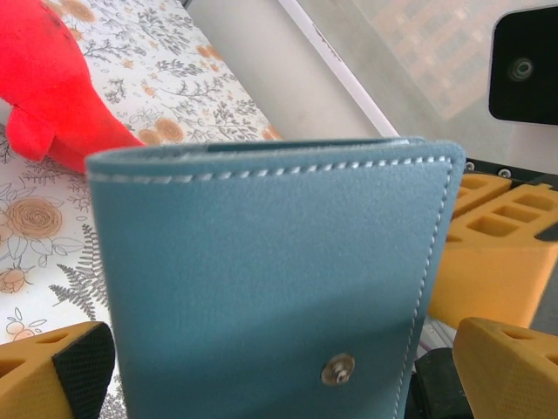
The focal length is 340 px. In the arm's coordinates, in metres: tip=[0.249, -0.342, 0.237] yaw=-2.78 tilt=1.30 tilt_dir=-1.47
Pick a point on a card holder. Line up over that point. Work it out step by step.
Card holder: at (272, 266)
Where the gripper would land: (282, 337)
Offset right in the image ~ -0.027 m
Offset up in the image ~ -0.003 m
Image right, in the arm's axes = (cos(yaw), sin(yaw)) = (cos(-2.78), sin(-2.78)) = (-0.935, -0.354)
Image up, in the arm's axes = (-sin(yaw), cos(yaw)) = (0.354, -0.935)
Move = offset right * image right + offset up * image up = -0.027 * (-0.935, -0.354) + (-0.003) * (0.354, -0.935) = (0.024, 0.012) m
Goal = tip + move = (0.249, -0.342) + (0.024, 0.012) = (0.273, -0.330) m
Distance to move = sqrt(0.024**2 + 0.012**2) = 0.027 m
Lined up to begin with (within 0.02 m)? 0.027 >= 0.02, so no
